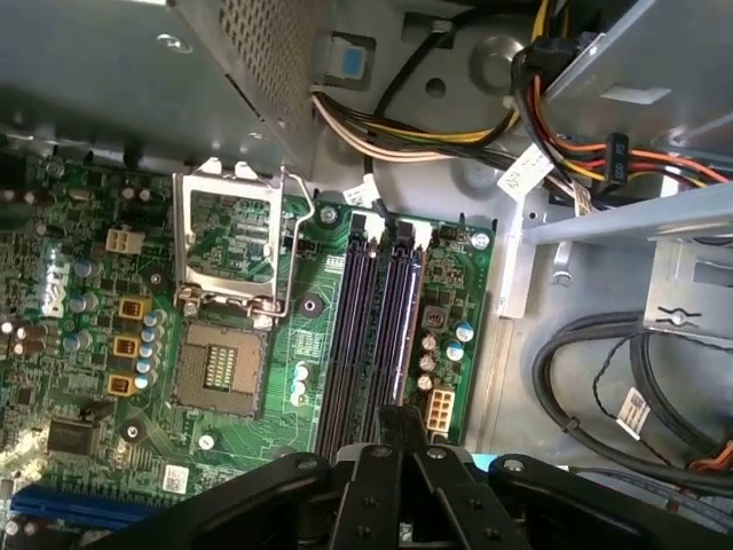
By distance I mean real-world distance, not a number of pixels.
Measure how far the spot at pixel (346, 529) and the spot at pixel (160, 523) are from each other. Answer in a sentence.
That's roughly 3.2 cm.
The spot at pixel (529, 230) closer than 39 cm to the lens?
Yes
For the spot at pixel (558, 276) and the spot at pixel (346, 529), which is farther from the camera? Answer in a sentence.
The spot at pixel (558, 276) is the farther one.
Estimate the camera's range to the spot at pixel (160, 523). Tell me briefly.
Around 7.8 cm.
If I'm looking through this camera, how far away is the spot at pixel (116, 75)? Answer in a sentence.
It's roughly 10.8 cm from the lens.
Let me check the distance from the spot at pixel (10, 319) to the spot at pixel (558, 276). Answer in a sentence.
It's about 25.2 cm.
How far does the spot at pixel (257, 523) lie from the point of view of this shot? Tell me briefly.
Around 8.8 cm.
